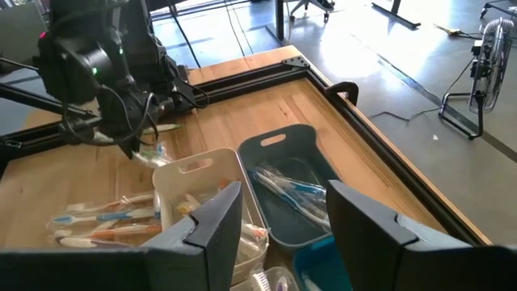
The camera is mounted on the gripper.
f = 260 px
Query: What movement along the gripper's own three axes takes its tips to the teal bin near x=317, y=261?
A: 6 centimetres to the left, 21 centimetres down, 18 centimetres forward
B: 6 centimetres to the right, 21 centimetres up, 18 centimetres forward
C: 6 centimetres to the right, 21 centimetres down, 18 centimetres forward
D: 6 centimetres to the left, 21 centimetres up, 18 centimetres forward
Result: C
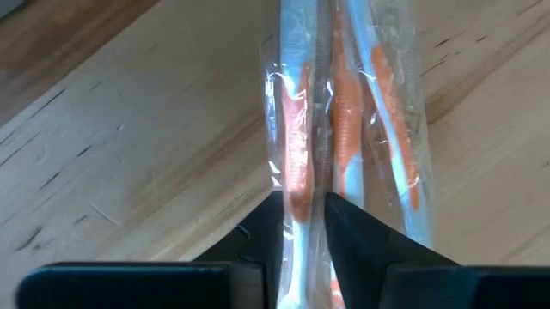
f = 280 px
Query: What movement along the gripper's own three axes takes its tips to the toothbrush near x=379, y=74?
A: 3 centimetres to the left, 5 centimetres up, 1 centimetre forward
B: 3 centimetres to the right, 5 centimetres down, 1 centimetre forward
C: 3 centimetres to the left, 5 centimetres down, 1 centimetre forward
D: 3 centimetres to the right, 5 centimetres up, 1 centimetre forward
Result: D
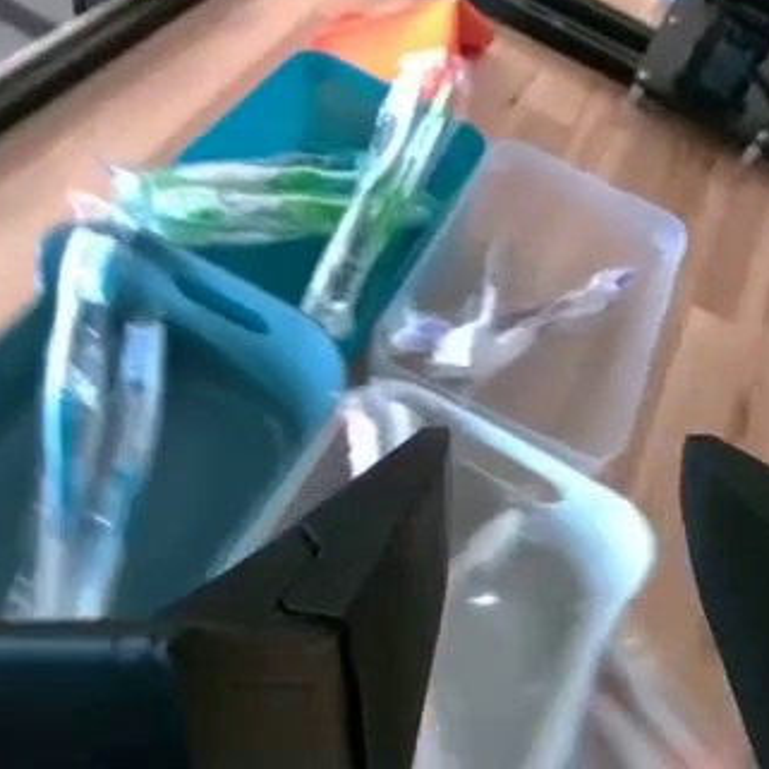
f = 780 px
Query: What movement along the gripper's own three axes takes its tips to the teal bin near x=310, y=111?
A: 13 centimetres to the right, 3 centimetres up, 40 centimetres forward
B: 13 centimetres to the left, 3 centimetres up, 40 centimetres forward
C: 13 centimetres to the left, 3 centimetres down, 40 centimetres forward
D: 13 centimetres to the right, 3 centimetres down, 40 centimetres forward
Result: B
